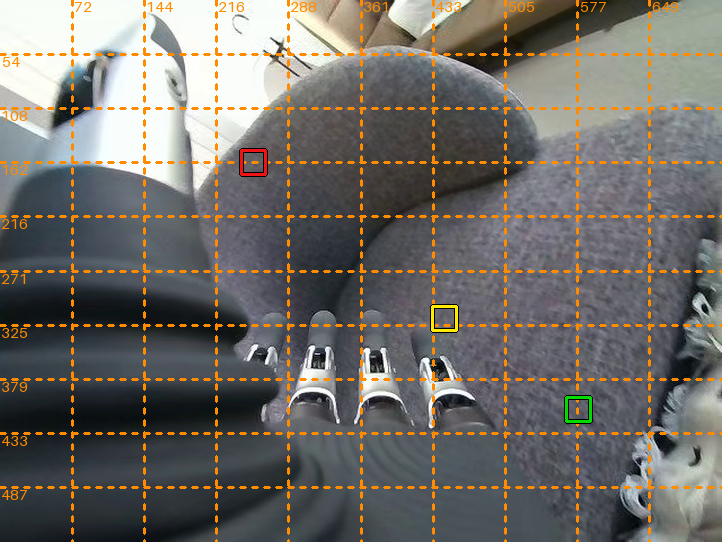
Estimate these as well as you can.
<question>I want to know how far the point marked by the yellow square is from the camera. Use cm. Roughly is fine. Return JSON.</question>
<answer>{"value_cm": 50}</answer>
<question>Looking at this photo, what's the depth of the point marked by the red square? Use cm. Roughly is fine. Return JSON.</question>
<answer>{"value_cm": 76}</answer>
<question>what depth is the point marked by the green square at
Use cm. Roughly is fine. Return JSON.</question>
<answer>{"value_cm": 33}</answer>
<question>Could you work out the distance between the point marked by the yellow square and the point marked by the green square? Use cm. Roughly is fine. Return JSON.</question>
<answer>{"value_cm": 19}</answer>
